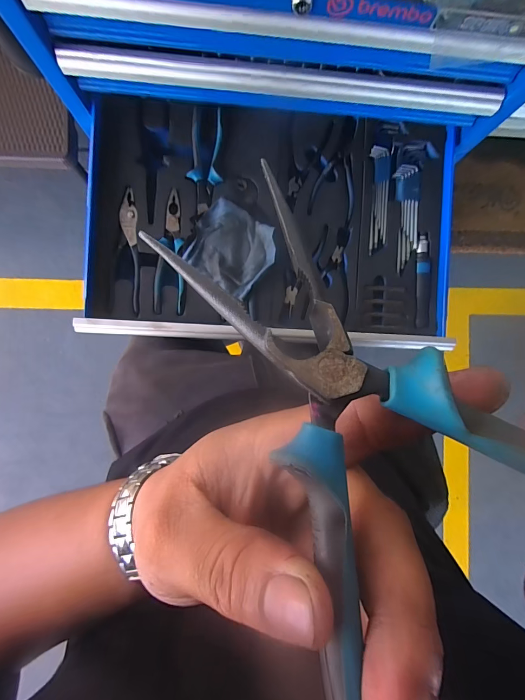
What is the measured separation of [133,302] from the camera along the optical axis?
1.812 feet

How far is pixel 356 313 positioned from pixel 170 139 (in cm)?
42.3

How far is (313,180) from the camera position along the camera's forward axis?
57.3cm

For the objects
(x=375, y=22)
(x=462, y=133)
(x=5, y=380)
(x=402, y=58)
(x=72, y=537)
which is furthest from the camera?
(x=5, y=380)

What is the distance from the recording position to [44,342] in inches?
49.01

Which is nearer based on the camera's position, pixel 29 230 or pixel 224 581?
pixel 224 581

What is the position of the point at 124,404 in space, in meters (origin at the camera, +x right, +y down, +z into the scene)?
(-0.204, 0.081, 0.501)

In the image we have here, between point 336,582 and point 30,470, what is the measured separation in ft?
5.174

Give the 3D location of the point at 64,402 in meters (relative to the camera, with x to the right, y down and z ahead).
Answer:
(-0.746, 0.196, 1.273)

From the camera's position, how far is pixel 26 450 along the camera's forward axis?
1.283 meters

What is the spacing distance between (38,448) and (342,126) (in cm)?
142.9

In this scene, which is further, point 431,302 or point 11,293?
point 11,293

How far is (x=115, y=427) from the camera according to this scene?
19.07 inches

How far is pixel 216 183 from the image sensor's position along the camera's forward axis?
0.555 metres

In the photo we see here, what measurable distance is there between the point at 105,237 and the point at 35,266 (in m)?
0.941

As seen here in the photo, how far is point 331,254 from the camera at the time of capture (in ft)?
1.899

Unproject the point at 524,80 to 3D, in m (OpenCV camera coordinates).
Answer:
(0.344, -0.355, 0.445)

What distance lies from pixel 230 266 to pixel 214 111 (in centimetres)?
24.8

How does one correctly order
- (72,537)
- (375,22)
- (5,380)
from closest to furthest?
(72,537), (375,22), (5,380)

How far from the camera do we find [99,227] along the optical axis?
543 millimetres

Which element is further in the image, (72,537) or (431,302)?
(431,302)

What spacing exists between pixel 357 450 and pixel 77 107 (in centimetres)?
64.7

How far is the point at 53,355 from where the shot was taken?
1.245m
